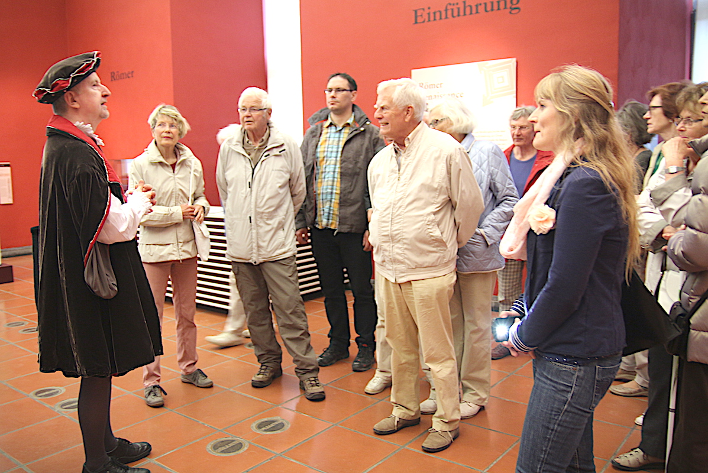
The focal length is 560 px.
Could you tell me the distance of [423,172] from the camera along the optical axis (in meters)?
2.79

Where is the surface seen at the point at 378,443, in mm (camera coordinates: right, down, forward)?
(133, 1110, 2973)

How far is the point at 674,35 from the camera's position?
6652mm

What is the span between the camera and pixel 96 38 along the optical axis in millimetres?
8812

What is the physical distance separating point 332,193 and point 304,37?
12.2ft

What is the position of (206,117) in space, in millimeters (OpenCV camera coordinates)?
(-2083, -1670, 7816)

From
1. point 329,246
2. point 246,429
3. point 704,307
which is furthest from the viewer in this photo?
point 329,246

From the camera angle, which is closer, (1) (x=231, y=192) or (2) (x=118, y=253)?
(2) (x=118, y=253)

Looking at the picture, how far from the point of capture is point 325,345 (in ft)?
15.4

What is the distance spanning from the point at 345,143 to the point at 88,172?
6.77 ft

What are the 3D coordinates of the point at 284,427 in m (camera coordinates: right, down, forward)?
(-0.40, 1.10, 3.19)

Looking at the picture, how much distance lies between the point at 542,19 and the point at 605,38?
63 centimetres

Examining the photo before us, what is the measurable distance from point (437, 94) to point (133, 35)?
15.4 ft

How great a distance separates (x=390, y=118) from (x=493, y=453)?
1798mm

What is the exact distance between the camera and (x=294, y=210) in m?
3.83

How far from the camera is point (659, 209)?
2.41 metres

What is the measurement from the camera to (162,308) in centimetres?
366

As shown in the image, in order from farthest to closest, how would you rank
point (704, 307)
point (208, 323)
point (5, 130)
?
point (5, 130), point (208, 323), point (704, 307)

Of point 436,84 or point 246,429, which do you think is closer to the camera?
point 246,429

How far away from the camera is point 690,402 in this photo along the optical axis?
7.15 ft

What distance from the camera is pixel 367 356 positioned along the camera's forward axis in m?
4.12

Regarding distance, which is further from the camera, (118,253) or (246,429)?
(246,429)

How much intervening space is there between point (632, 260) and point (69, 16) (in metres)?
10.4
